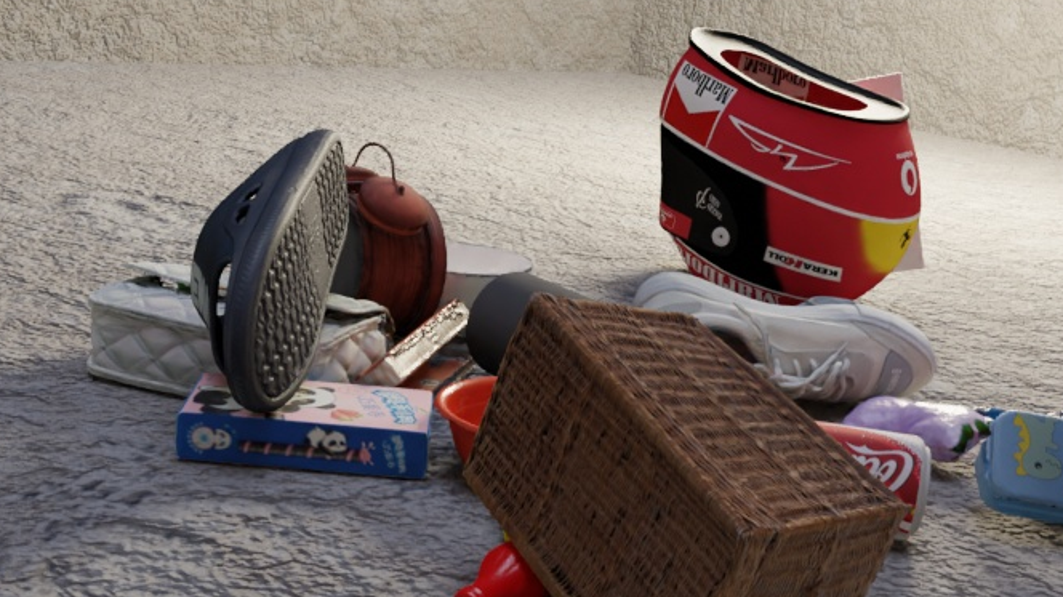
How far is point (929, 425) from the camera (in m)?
1.015
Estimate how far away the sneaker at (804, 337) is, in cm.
110.2
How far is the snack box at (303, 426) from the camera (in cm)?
93.2
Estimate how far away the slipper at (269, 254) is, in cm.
95.1
